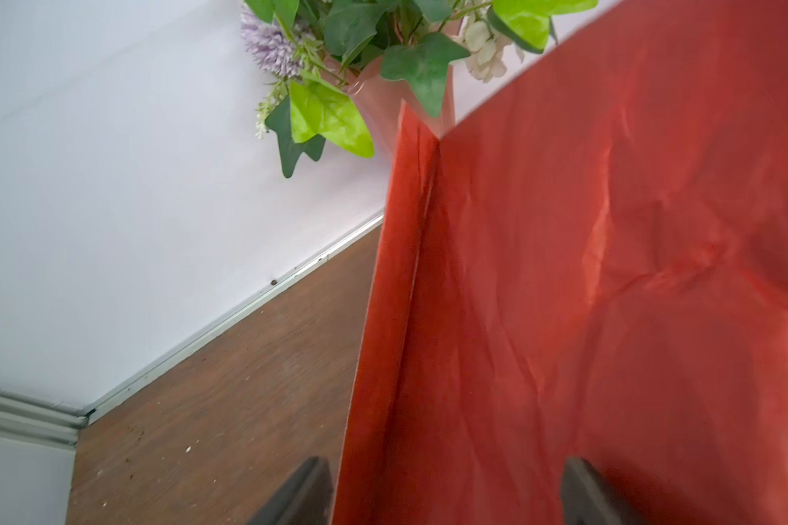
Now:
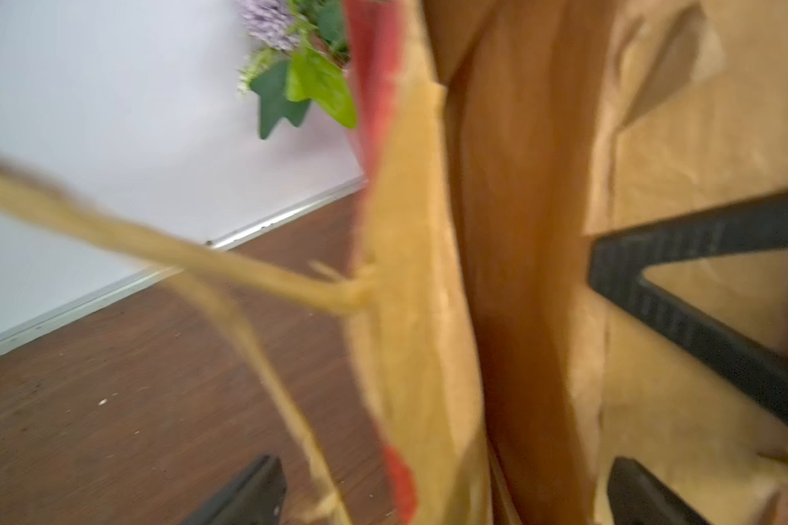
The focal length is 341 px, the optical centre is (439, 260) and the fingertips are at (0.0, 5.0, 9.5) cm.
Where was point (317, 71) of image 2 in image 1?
[323, 100]
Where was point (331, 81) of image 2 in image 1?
[339, 109]
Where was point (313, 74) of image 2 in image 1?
[319, 105]
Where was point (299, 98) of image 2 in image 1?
[306, 138]
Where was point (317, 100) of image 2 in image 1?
[327, 134]
